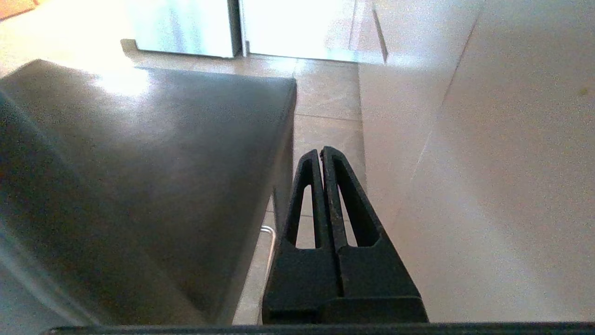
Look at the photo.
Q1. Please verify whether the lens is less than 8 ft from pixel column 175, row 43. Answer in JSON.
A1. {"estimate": true}

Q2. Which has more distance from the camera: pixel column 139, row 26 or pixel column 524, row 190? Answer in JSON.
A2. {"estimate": "pixel column 139, row 26"}

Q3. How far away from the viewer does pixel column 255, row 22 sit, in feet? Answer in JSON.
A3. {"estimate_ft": 5.7}

